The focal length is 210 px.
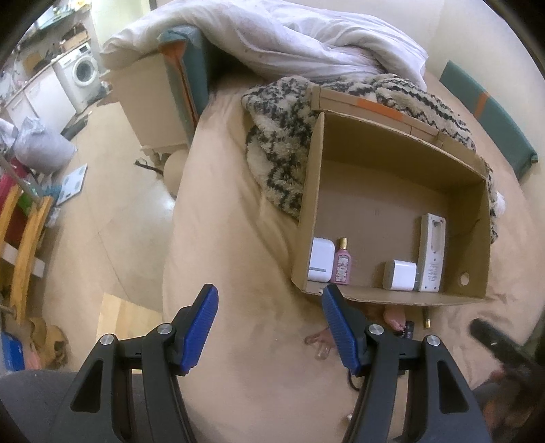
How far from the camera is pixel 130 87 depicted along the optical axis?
50.8 centimetres

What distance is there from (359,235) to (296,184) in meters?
0.11

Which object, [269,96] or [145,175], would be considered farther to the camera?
[145,175]

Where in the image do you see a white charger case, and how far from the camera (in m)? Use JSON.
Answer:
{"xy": [321, 260], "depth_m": 0.252}

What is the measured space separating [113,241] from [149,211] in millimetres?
227

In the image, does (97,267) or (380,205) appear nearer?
(380,205)

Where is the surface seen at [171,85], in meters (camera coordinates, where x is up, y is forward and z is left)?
(0.321, 0.374, 0.232)

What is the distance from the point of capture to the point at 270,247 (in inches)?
10.74

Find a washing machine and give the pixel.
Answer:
(81, 68)

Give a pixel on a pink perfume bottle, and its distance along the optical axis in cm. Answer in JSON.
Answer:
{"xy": [343, 263], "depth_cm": 25.7}

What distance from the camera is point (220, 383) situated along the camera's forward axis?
18.9 centimetres

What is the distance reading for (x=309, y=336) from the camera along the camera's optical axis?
0.22m

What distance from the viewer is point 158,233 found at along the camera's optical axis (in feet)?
2.59

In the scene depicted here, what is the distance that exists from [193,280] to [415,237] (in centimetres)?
33.0

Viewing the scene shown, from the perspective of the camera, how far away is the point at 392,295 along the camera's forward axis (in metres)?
0.21

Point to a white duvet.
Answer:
(290,37)

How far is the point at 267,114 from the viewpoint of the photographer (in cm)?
31.1

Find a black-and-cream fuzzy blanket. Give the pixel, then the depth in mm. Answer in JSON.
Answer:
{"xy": [279, 136], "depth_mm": 291}

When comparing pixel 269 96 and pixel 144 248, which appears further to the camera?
pixel 144 248

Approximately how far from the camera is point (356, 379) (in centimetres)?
19.5

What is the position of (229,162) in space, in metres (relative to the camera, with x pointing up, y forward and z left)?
(0.100, 0.344, 0.072)

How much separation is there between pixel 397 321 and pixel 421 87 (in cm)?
77.7

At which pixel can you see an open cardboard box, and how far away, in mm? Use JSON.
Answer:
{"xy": [392, 191], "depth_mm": 288}
